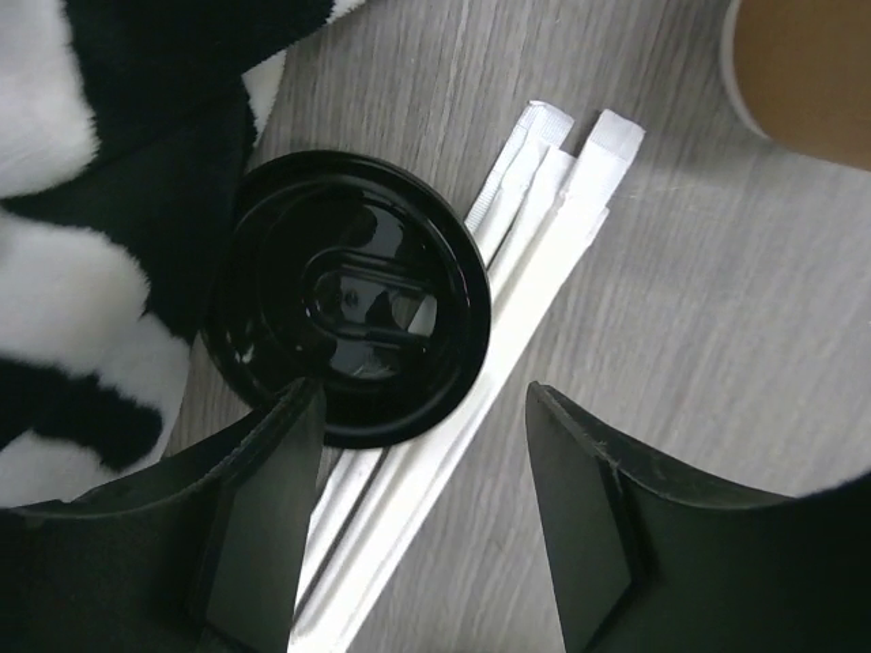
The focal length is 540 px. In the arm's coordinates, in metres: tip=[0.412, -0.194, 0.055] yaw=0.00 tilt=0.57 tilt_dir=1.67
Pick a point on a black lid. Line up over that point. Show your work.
Black lid: at (346, 241)
Going straight down, the gripper lands at: (427, 378)
Error right in the picture ≈ -0.025 m
Error up in the picture ≈ 0.040 m
Picture right, in the arm's axes = (cos(yaw), sin(yaw)) = (cos(0.00), sin(0.00)) = (1.000, 0.000)
Picture up, in the arm's axes = (-sin(yaw), cos(yaw)) = (0.000, 1.000)
Move = error right × picture right + error up × picture up = -0.025 × (1.000, 0.000) + 0.040 × (0.000, 1.000) = (-0.025, 0.040) m
Target = tip + move = (0.412, -0.194) + (-0.025, 0.040) = (0.387, -0.154) m
Distance to move = √((-0.025)² + 0.040²) = 0.047 m
Lined up before moving (within 0.02 m)? 0.047 ≥ 0.02, so no
